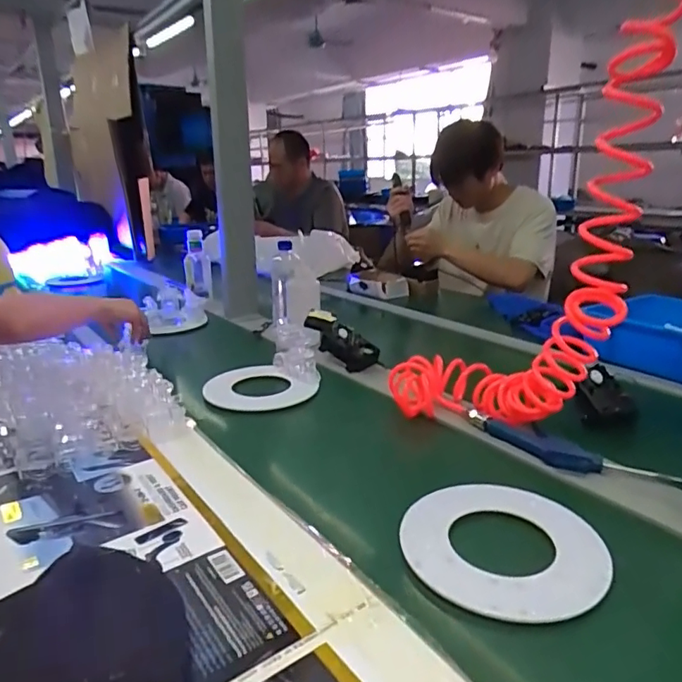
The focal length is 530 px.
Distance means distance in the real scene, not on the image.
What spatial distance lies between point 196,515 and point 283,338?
446mm

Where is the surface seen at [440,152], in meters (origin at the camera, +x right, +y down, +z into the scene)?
(0.335, -0.633, 1.795)

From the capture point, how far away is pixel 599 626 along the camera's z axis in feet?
1.73

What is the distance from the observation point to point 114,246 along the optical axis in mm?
2491

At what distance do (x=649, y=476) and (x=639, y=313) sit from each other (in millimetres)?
606

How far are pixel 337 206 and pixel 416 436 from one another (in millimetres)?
1782

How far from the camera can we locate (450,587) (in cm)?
48.1

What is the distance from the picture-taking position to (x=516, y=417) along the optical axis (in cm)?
74.5

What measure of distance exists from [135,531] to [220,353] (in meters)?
0.72

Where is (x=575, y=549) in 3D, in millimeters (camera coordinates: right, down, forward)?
(227, 202, 516)

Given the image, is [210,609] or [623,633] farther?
[623,633]

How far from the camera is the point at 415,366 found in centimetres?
84.3

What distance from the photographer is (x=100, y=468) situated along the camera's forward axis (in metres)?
0.69

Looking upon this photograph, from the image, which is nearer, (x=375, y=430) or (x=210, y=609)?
(x=210, y=609)

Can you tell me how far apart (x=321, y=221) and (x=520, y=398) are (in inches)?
71.62

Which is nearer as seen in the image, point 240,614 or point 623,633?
point 240,614

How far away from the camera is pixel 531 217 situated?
167.6 cm

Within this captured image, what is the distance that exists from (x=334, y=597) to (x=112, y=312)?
0.74 m

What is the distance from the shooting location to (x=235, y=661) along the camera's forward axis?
15.89 inches

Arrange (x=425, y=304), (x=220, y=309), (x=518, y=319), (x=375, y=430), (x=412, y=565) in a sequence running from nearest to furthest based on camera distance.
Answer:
(x=412, y=565)
(x=375, y=430)
(x=518, y=319)
(x=220, y=309)
(x=425, y=304)

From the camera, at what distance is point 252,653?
0.41m

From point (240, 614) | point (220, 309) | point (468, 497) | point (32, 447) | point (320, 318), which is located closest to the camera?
point (240, 614)

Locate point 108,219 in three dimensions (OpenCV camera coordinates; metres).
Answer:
(-1.038, -0.543, 2.391)
